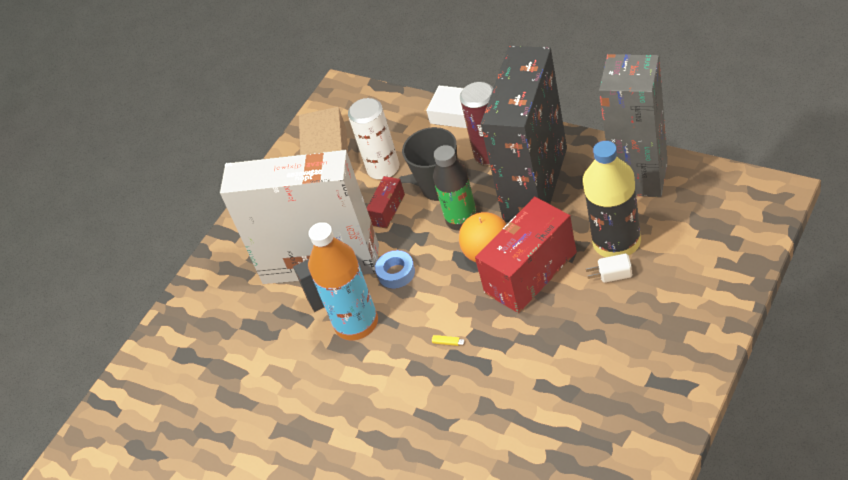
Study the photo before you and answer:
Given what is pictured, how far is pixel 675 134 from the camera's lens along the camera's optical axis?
2.89 m

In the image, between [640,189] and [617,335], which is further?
[640,189]

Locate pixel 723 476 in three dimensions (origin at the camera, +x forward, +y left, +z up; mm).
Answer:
(2329, -539, -426)

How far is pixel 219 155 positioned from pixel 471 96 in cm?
134.0

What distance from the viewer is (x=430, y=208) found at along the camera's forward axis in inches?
77.89

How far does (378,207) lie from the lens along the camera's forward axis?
194.9 centimetres

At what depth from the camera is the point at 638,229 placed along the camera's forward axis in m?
1.83

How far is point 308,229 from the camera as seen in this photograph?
1.84m

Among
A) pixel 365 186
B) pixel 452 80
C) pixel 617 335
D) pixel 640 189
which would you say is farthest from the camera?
pixel 452 80

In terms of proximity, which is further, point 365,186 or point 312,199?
point 365,186

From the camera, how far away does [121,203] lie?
3.10 m

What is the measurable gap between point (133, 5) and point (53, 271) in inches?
37.29

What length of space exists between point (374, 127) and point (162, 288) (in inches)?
43.62

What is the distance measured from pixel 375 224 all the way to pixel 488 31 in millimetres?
1381

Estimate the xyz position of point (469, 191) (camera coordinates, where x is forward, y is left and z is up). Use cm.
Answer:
(189.6, -6.7, 7.1)

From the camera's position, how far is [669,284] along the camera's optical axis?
1798mm

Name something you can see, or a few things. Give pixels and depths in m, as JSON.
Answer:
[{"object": "plug", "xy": [612, 268], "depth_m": 1.801}]

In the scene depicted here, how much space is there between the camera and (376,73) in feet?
10.56
